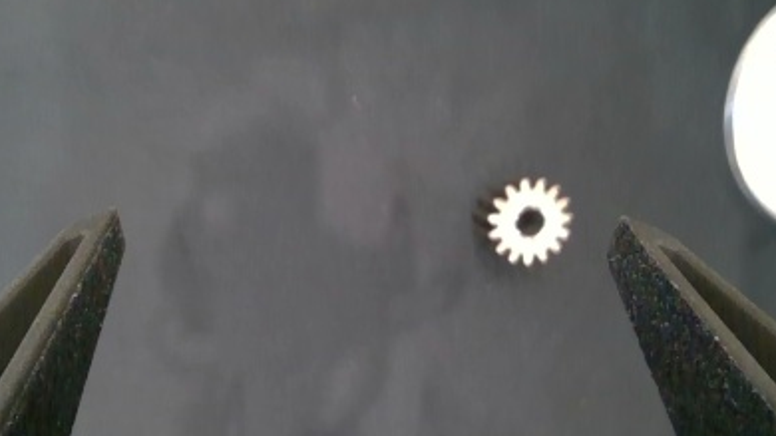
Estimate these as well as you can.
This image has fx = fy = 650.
Any idea how wide the smaller gear at pixel (526, 216) is in inches? Number only.
1.6
